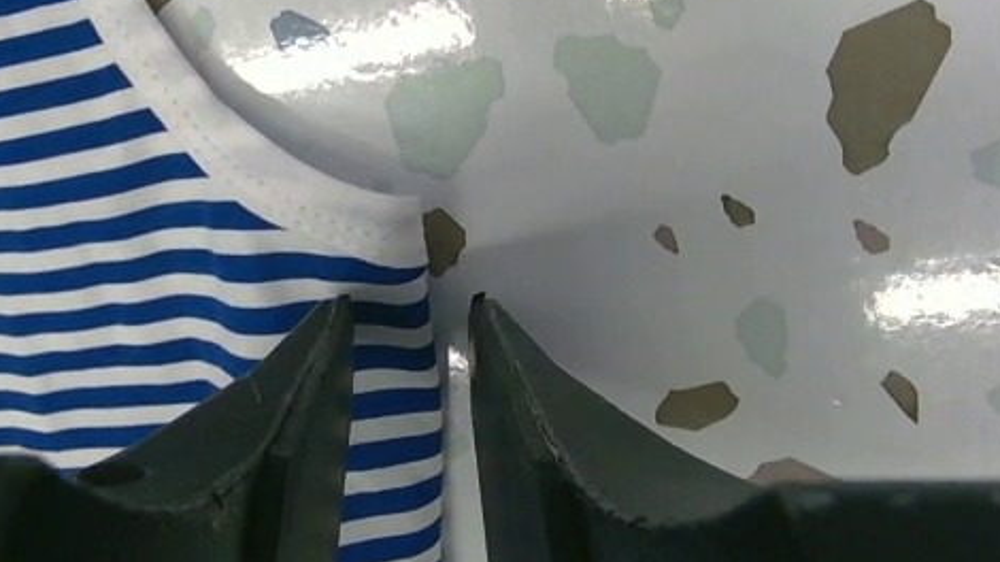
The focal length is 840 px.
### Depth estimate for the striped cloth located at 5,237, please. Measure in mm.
178

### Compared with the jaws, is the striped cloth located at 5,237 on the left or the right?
left

